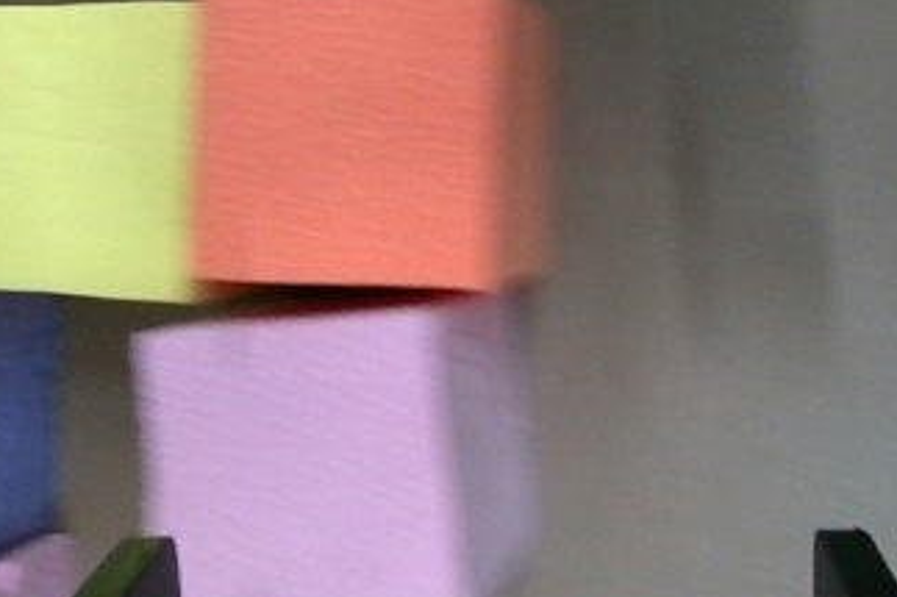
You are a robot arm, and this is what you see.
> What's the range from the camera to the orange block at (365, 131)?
The orange block at (365, 131) has a depth from the camera of 8.0 inches.
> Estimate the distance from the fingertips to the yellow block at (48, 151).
The yellow block at (48, 151) sits 4.8 inches from the gripper's fingertips.
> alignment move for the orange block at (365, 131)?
The horizontal and vertical correction to target the orange block at (365, 131) is 1.1 inches left and 2.3 inches up.
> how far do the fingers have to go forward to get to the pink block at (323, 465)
Projected onto the approach axis, the distance from the fingertips to the pink block at (323, 465) comes to 1.1 inches.
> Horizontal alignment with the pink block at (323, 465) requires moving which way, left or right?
Relative to the end effector, the pink block at (323, 465) falls on the left.
